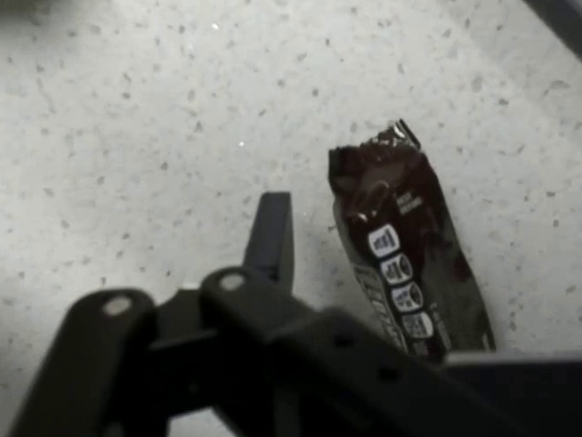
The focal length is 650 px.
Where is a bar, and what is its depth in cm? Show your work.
Pixel: (414, 256)
Endpoints: (352, 269), (454, 231)
Apparent size = √((454 − 352)² + (269 − 231)²) = 109 px
Actual size ≈ 3.0 cm
Depth = focal length × actual size / apparent size = 650 × 3.0 / 109 = 17.9 cm
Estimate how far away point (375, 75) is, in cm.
18.7
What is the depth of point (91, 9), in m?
0.19
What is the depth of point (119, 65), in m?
0.20
